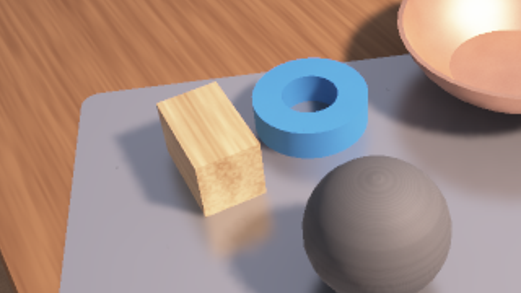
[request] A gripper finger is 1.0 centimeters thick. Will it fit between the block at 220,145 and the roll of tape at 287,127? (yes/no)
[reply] Yes
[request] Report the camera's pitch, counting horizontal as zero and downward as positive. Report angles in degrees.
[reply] 44
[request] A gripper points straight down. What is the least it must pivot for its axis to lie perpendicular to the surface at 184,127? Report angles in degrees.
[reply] 1
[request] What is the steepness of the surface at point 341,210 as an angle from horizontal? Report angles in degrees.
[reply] 36
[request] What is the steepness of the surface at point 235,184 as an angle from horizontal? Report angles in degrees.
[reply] 90
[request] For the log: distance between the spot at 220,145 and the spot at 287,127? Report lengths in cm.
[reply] 4.7
